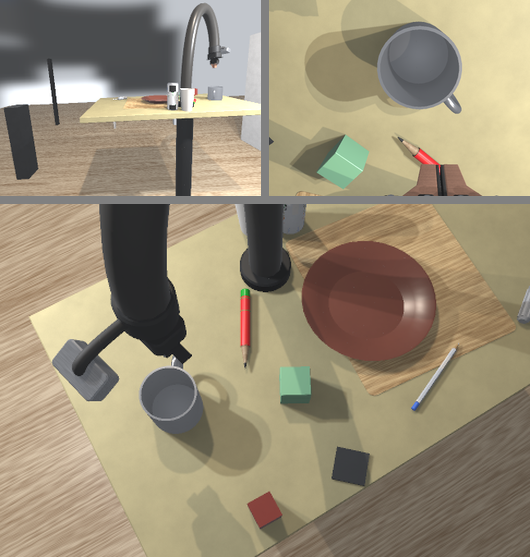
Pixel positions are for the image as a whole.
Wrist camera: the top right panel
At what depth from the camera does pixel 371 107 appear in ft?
1.066

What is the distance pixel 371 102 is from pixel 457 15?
6.58 inches

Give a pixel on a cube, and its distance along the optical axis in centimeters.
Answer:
(344, 162), 30.8 centimeters

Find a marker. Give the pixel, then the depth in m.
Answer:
(418, 153), 0.332 m

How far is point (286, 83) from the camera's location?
32.0 cm

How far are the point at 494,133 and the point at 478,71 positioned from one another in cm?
10.7

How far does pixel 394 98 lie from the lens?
0.228m

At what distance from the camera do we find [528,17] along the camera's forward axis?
261 mm

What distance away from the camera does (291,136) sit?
0.353 meters

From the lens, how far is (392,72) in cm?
28.6

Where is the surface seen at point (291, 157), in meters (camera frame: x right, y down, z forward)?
(-0.172, 0.096, 0.368)

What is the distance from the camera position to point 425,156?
0.336 metres

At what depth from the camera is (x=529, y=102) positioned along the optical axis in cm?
30.3

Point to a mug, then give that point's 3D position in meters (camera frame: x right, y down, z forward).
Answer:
(420, 67), at (0.030, -0.041, 0.293)

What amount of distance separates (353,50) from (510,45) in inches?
8.24

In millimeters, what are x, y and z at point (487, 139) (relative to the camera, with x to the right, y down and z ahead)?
(141, 66, 332)
